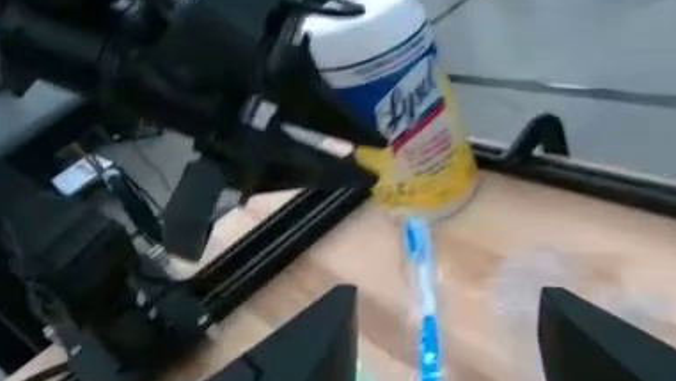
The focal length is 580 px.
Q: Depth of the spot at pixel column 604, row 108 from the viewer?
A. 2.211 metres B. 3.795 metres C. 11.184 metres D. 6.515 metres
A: A
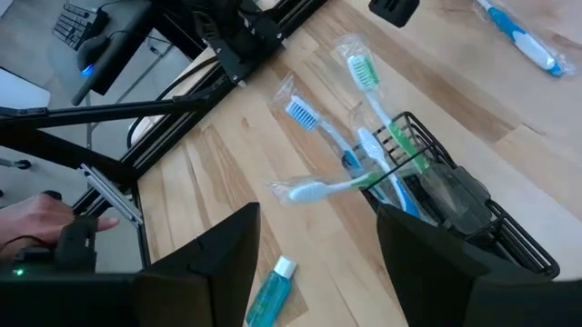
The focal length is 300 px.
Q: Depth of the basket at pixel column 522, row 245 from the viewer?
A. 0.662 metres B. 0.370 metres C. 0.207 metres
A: C
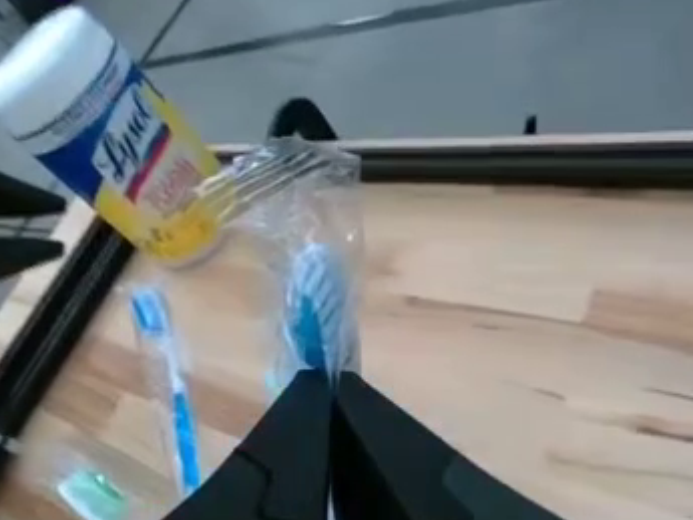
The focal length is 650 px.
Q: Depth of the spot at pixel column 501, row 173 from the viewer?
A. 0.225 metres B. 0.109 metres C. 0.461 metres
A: C
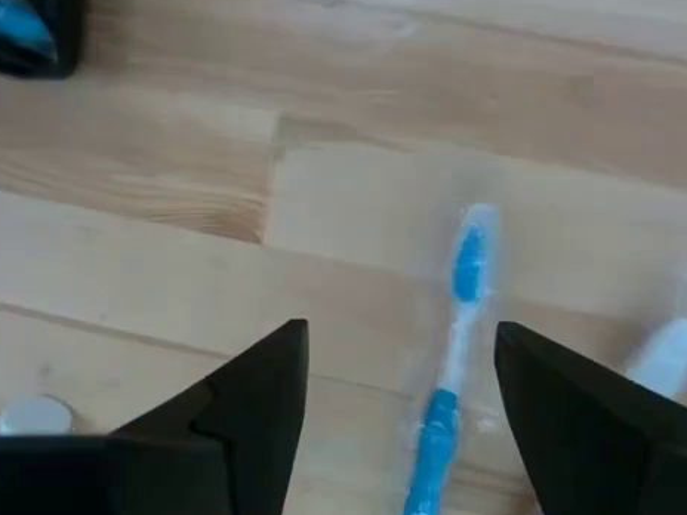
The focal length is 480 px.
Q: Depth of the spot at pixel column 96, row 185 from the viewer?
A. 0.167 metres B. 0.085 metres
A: A
